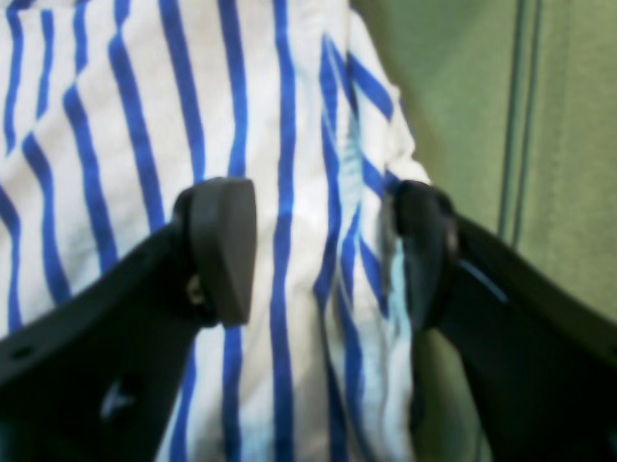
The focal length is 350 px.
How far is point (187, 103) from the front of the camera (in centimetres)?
13.2

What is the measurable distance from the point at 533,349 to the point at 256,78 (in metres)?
0.112

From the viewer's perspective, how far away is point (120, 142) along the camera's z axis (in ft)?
0.480

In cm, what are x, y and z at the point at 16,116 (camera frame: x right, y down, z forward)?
(-13.5, -5.3, 16.9)

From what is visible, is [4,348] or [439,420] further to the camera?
[439,420]

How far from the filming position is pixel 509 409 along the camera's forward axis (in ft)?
0.226

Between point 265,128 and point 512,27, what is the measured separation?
0.087 m

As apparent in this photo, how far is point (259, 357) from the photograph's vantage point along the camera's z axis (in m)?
0.115

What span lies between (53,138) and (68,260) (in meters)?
0.054

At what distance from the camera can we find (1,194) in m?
0.165

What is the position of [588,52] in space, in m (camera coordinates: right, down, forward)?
(0.087, -0.055, 0.104)

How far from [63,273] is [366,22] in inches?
6.14

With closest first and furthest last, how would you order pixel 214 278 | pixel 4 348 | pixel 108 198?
pixel 4 348 → pixel 214 278 → pixel 108 198

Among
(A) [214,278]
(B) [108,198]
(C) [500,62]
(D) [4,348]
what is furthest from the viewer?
(B) [108,198]

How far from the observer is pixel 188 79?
0.437ft

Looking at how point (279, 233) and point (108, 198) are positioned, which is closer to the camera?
point (279, 233)

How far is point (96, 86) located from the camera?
15.1cm

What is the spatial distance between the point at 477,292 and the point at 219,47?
121 mm

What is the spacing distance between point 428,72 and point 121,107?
121mm

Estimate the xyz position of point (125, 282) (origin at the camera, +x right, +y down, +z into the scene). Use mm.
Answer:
(-37, 10, 73)

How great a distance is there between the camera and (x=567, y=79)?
105 millimetres

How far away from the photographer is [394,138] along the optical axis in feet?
0.365

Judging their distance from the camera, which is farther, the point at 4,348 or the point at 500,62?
the point at 500,62
